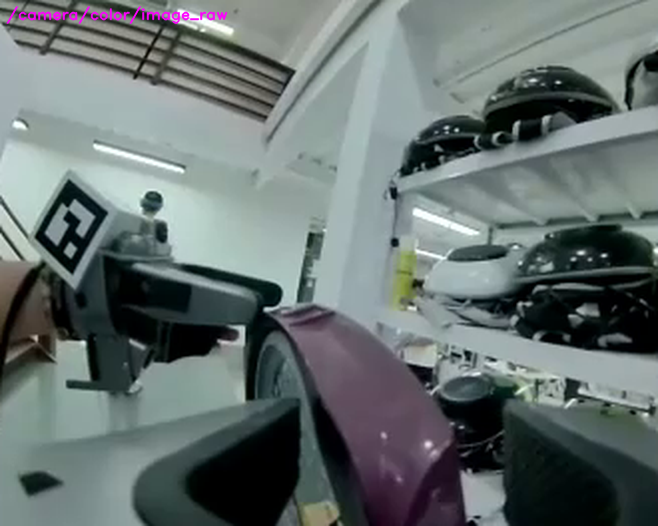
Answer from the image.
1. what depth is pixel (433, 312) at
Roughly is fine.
67 centimeters
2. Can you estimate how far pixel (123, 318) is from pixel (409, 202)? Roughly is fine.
88 centimeters
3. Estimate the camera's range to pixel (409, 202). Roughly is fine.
96 centimeters
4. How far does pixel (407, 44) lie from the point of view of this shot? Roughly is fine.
104 centimeters
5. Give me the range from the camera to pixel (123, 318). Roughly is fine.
22 centimeters
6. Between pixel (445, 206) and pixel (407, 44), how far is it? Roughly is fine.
70 centimeters
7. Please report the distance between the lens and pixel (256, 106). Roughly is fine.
343 centimeters
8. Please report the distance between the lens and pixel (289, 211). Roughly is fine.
479 centimeters
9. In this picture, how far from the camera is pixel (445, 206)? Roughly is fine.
103 centimeters
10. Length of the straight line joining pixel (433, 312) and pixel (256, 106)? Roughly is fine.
359 centimeters
